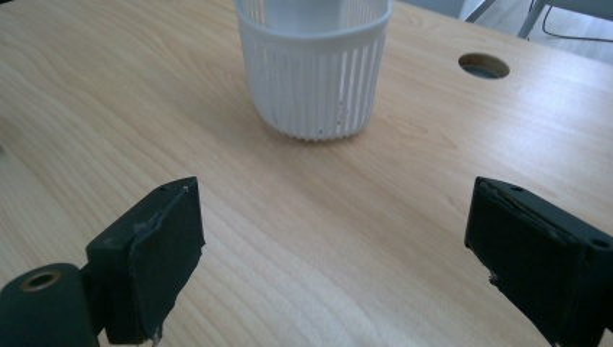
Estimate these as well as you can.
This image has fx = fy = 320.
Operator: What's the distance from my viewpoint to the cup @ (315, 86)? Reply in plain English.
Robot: It's 20.0 centimetres away.
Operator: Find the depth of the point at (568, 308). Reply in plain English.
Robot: The depth is 6.3 centimetres.
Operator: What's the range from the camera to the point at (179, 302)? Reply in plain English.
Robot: Approximately 17.1 centimetres.
